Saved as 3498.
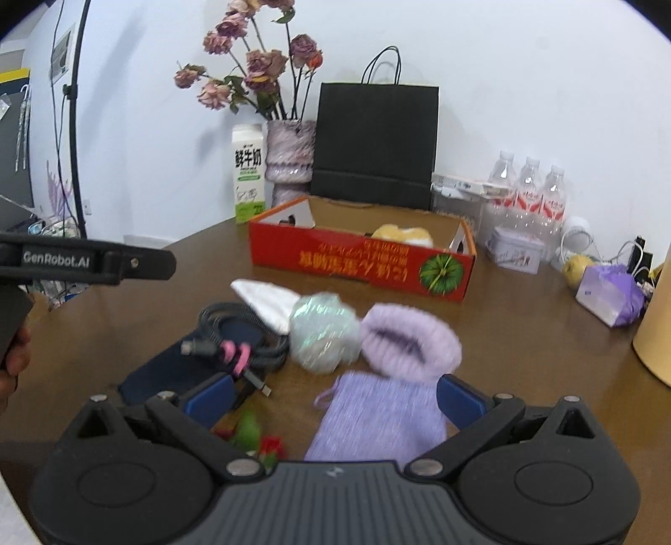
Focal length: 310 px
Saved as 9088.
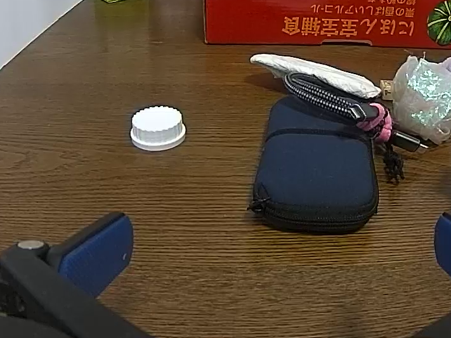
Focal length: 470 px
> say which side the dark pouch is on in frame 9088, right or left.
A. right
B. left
A
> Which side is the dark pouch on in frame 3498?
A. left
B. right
A
